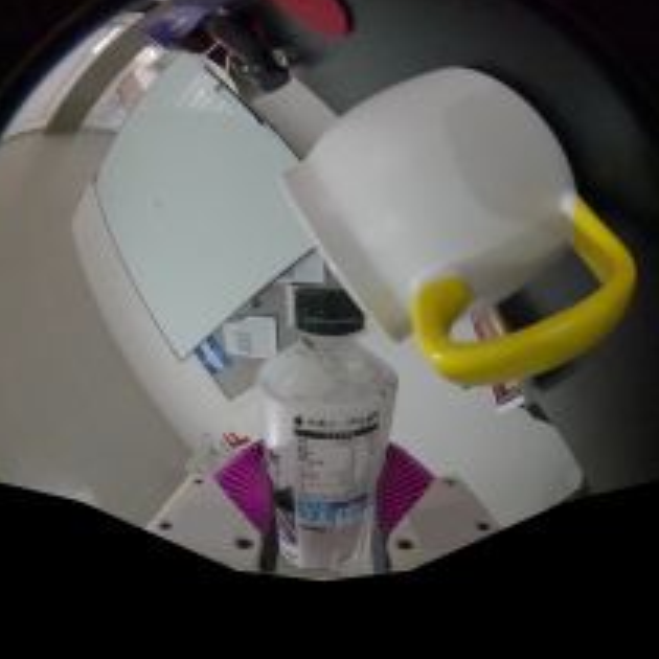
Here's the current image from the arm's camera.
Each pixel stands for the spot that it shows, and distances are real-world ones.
Straight-line distance, the point at <123, 171> to the point at <95, 368>: 1.34 m.
The depth at the point at <95, 368> is 1.36 m.
The actual distance between the point at <149, 440> and the point at <268, 145> is close to 1.90 m.
Of the point at <227, 337> and the point at <268, 145>, the one farther from the camera is the point at <227, 337>.
In this photo, of the point at <149, 440> and the point at <155, 252>, the more distant one is the point at <149, 440>.
When the point at <487, 506> and the point at <123, 171> are compared by camera distance, the farther is the point at <487, 506>.
